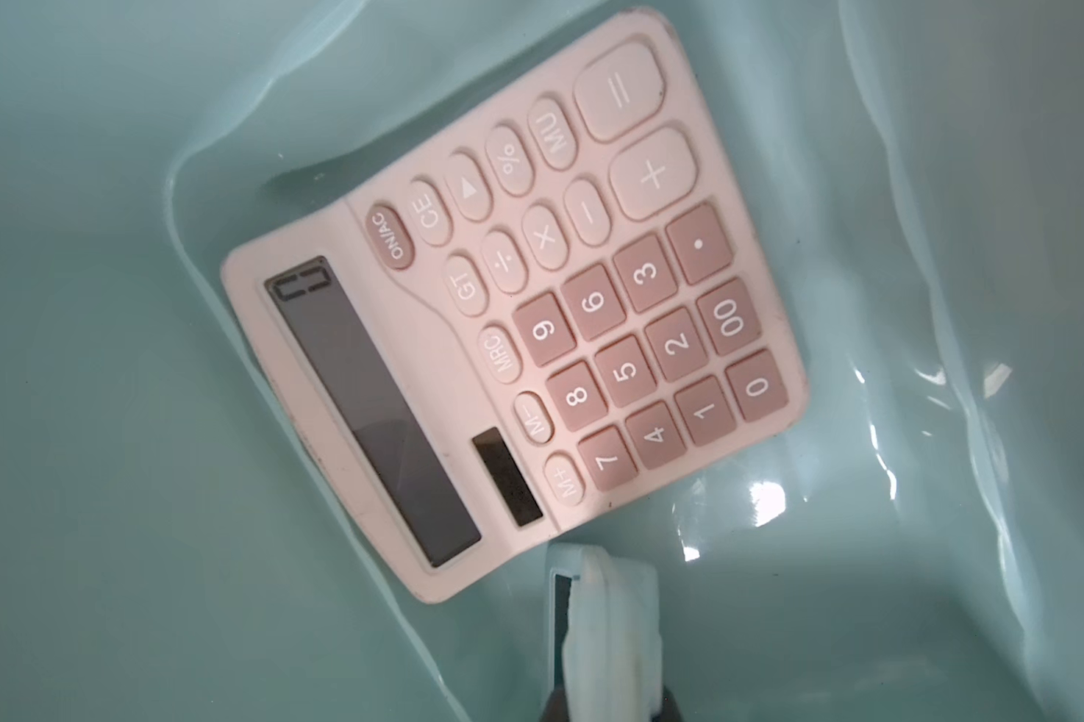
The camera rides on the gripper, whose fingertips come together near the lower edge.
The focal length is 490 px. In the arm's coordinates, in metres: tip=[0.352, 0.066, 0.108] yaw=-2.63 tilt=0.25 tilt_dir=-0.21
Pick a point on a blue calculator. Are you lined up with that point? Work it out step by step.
Blue calculator: at (610, 623)
Where the gripper would land: (665, 497)
Gap right in the image ≈ 0.000 m
Gap up in the image ≈ 0.026 m (measured in the arm's xy plane; from this camera angle, the point appears below the landing spot)
Image right, in the arm's axes = (cos(yaw), sin(yaw)) = (cos(-2.63), sin(-2.63)) = (-0.872, -0.490)
Image up, in the arm's axes = (-sin(yaw), cos(yaw)) = (0.490, -0.872)
Move = gap right * image right + gap up * image up = 0.000 * (-0.872, -0.490) + 0.026 * (0.490, -0.872) = (0.013, -0.023) m
New position = tip + move = (0.352, 0.066) + (0.013, -0.023) = (0.365, 0.043) m
Distance to move = sqrt(0.013^2 + (-0.023)^2) = 0.026 m
Lined up (within 0.02 m)? 0.026 >= 0.02, so no
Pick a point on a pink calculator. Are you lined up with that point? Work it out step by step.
Pink calculator: at (517, 317)
Where the gripper would land: (665, 497)
Gap right in the image ≈ -0.043 m
Gap up in the image ≈ 0.063 m
Image right, in the arm's axes = (cos(yaw), sin(yaw)) = (cos(-2.63), sin(-2.63)) = (-0.872, -0.490)
Image up, in the arm's axes = (-sin(yaw), cos(yaw)) = (0.490, -0.872)
Move = gap right * image right + gap up * image up = -0.043 * (-0.872, -0.490) + 0.063 * (0.490, -0.872) = (0.068, -0.034) m
New position = tip + move = (0.352, 0.066) + (0.068, -0.034) = (0.420, 0.032) m
Distance to move = sqrt(0.068^2 + (-0.034)^2) = 0.076 m
Lined up (within 0.02 m)? 0.076 >= 0.02, so no
